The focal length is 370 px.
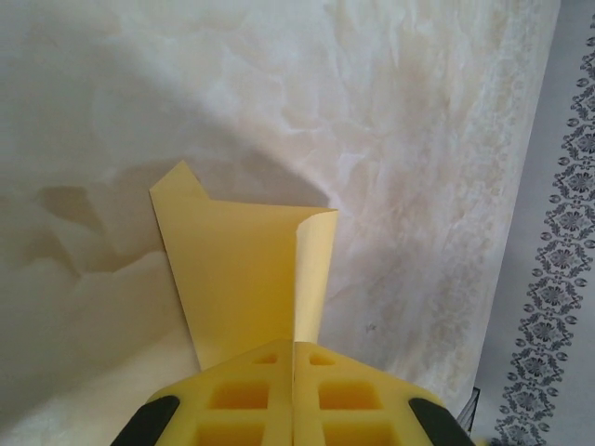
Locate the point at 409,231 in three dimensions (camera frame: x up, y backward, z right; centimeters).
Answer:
(-0.4, -23.2, 7.5)

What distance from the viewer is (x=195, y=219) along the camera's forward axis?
0.315ft

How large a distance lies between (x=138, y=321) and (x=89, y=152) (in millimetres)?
45

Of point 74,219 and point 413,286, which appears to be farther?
point 413,286

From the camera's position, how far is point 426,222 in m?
0.254

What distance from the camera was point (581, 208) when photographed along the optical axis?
53.5 cm

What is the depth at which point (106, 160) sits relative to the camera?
3.24 inches

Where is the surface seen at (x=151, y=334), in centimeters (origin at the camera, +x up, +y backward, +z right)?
(-3.0, -10.0, -3.9)

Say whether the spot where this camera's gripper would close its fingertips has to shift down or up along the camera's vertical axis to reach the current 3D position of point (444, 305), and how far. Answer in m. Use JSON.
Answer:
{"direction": "down", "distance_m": 0.039}

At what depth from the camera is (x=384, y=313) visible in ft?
0.746

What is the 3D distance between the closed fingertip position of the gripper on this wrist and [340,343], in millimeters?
102

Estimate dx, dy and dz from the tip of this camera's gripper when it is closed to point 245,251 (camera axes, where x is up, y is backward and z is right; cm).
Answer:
(2.7, -0.8, -1.3)

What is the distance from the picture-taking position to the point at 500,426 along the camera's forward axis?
0.599 m

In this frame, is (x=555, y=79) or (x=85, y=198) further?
(x=555, y=79)

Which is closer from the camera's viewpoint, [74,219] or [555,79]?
[74,219]

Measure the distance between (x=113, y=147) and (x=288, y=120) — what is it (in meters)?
0.061

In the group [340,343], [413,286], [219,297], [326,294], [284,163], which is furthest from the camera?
[413,286]

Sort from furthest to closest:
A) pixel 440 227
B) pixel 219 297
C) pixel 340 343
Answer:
pixel 440 227
pixel 340 343
pixel 219 297

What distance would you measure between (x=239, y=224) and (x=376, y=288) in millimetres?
132

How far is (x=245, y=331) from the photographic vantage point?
0.361 feet

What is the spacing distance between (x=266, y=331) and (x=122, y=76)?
3.06 inches

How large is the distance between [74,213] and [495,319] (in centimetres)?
66.8

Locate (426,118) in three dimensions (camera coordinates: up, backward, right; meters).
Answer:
(0.065, -0.219, 0.081)

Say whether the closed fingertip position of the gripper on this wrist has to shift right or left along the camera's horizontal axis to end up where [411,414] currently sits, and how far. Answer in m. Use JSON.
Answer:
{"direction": "right", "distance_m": 0.019}

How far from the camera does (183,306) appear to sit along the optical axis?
10.5 centimetres

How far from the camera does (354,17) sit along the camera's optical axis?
14.4 cm
